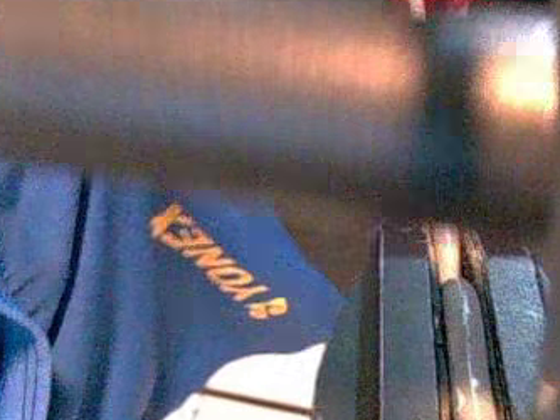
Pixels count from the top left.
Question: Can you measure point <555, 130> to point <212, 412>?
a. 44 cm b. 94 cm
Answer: b

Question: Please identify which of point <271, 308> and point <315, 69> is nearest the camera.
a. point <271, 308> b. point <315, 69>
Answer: b

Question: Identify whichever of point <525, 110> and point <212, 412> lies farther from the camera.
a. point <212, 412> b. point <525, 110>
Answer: a

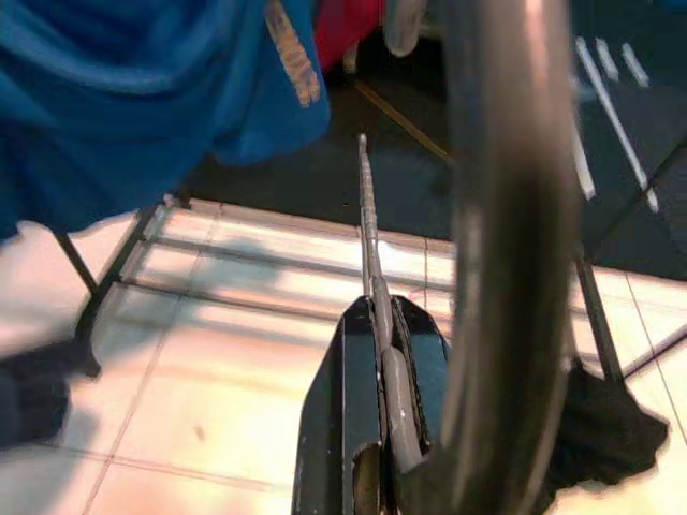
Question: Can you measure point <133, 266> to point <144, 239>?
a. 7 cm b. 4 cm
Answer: a

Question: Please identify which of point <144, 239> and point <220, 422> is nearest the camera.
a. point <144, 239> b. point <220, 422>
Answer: b

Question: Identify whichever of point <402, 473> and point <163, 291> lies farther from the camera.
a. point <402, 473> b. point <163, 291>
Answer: b

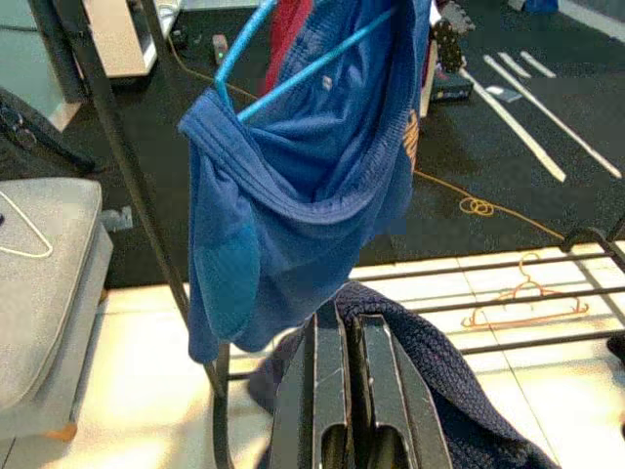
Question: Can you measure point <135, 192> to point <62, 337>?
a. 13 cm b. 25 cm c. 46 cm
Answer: c

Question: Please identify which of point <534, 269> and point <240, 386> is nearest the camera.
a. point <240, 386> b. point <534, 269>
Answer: a

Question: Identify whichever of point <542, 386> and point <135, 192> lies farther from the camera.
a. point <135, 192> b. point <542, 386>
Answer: b

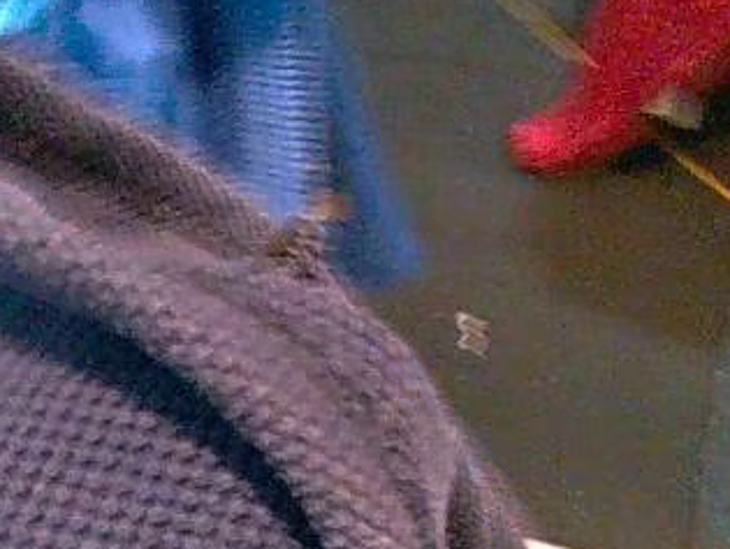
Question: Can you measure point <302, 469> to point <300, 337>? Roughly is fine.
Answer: 1 cm

